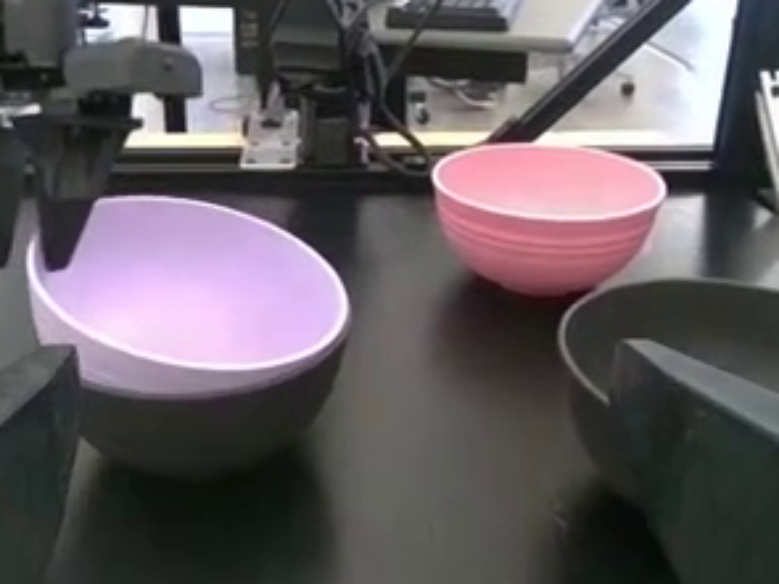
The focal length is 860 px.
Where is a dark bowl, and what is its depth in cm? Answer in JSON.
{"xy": [188, 434], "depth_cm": 34.5}
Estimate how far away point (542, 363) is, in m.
0.500
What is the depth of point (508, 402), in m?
0.465
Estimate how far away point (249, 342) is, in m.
0.427
